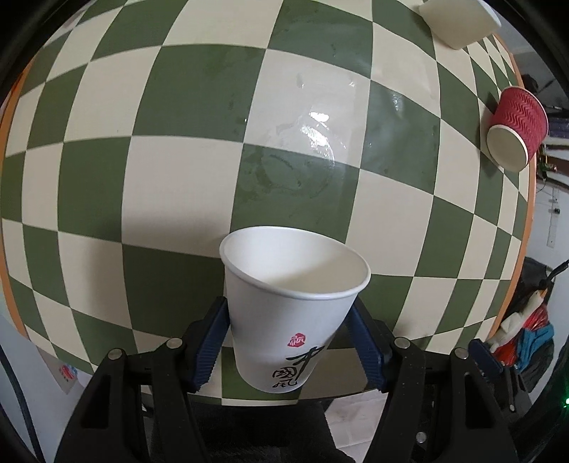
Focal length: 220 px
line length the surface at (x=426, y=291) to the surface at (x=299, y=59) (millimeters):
231
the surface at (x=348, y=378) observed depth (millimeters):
194
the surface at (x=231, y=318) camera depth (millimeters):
97
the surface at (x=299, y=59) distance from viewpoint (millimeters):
113
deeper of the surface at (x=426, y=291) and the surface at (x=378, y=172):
surface at (x=426, y=291)
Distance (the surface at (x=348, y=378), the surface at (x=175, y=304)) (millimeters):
187
